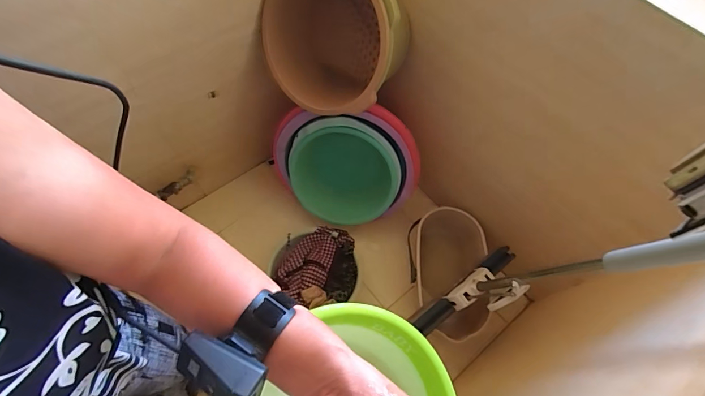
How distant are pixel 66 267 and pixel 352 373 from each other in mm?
227

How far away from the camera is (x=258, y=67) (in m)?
1.071

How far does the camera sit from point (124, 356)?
411 millimetres

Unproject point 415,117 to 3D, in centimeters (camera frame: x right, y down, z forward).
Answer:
(21.8, -28.1, 125.8)

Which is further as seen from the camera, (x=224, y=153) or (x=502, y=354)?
(x=224, y=153)

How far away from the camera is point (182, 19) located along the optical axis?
0.921 metres

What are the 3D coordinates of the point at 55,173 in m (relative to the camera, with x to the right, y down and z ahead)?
(-0.189, -0.015, 0.229)

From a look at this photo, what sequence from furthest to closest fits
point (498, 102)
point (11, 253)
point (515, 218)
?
point (515, 218) → point (498, 102) → point (11, 253)

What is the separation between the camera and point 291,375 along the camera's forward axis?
298 mm

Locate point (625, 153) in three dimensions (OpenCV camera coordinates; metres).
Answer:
(0.636, -0.105, 0.840)

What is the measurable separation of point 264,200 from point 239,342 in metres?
1.095

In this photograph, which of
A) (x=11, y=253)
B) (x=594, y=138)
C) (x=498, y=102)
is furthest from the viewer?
(x=498, y=102)

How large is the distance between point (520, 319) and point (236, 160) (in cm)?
113.6

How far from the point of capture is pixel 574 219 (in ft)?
3.403

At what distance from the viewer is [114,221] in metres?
0.263

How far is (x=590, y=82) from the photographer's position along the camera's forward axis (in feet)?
2.664

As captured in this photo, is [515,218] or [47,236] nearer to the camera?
[47,236]

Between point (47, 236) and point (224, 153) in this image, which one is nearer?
point (47, 236)

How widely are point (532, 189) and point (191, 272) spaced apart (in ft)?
3.562

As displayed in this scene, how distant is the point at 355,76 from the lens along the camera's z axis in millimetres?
1108

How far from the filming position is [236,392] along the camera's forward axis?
0.260 metres

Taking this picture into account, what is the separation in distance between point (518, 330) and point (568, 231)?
34.9 cm

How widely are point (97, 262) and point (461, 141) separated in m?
1.133
